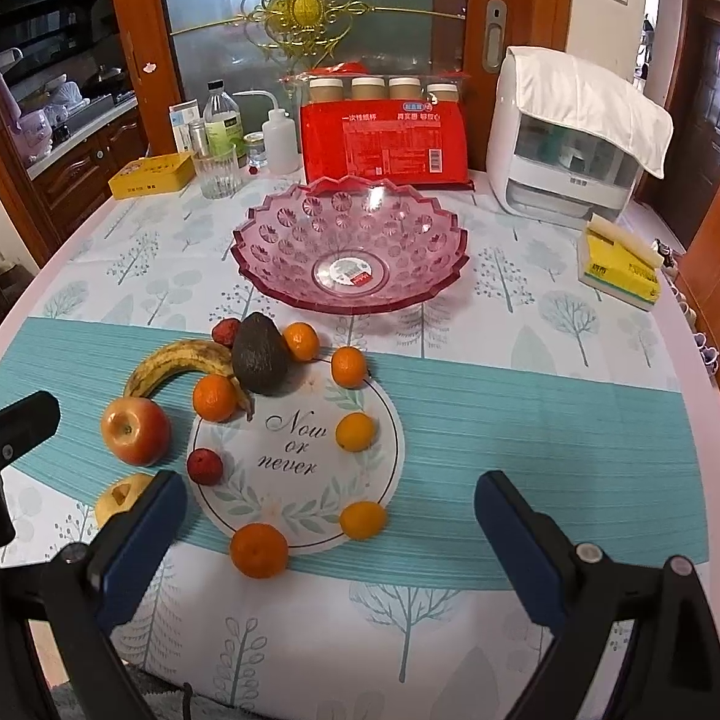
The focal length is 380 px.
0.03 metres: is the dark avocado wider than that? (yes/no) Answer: Yes
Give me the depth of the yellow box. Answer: Seen from the camera, the yellow box lies at a depth of 0.618 metres.
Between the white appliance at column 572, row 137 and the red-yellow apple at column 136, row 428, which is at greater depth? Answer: Looking at the white appliance at column 572, row 137 and the red-yellow apple at column 136, row 428, the one further back is the white appliance.
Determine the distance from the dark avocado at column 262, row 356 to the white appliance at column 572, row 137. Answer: The real-world distance between the dark avocado at column 262, row 356 and the white appliance at column 572, row 137 is approximately 0.555 metres.
